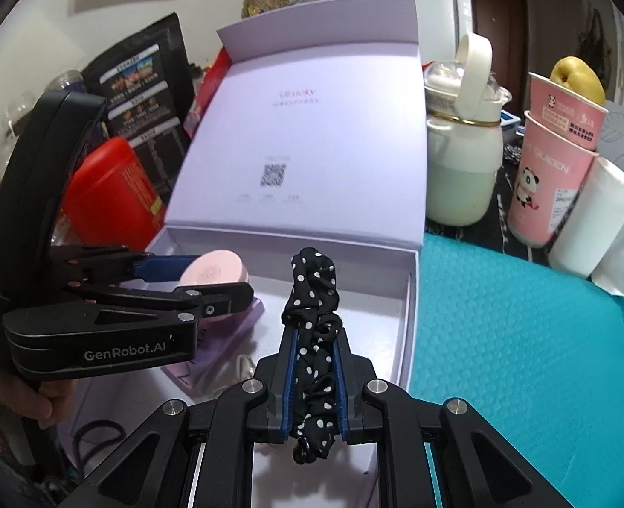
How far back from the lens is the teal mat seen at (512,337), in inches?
5.9 inches

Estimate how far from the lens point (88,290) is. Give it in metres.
0.085 metres

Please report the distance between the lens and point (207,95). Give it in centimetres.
23.6 centimetres

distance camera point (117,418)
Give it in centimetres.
14.5 centimetres

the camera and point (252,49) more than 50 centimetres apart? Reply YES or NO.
NO

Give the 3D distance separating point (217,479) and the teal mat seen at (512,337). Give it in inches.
8.1 inches

